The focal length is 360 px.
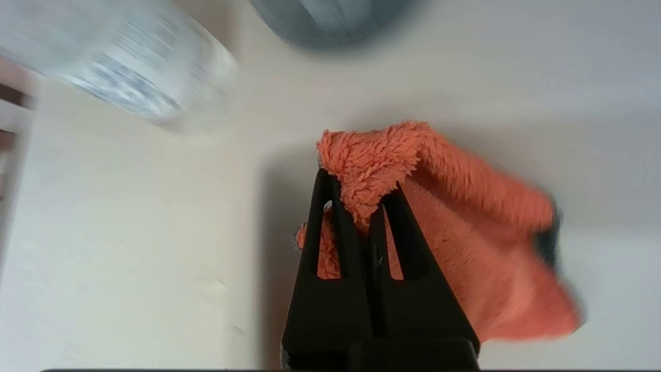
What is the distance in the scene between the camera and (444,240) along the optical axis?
0.128 m

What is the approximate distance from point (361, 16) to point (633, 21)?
0.102 m

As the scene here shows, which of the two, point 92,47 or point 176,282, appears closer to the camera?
point 92,47

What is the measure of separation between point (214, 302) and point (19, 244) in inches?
7.17

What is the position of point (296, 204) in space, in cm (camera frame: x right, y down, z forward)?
(-1.7, 0.9, 17.7)

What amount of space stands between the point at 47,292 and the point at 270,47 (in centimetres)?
23.6

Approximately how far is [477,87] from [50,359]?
0.308 m

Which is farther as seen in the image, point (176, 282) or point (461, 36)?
point (176, 282)

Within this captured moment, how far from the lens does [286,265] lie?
0.558 ft

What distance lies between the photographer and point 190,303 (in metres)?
0.214

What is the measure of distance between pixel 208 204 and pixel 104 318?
0.103 meters

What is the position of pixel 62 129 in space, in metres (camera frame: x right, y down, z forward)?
(-0.218, -0.046, 0.283)

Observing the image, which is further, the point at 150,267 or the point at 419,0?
the point at 150,267

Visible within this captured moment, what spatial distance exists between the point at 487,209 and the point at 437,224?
0.76 inches

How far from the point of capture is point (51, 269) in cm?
25.3

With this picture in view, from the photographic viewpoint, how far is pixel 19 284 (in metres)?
0.258

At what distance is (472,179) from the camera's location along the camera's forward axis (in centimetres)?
12.9

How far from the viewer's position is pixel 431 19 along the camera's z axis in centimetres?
16.0

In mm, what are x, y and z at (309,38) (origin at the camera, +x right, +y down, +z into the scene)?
(-9, -64, 155)

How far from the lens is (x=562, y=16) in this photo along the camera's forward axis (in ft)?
0.470

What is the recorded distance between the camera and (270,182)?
168 mm
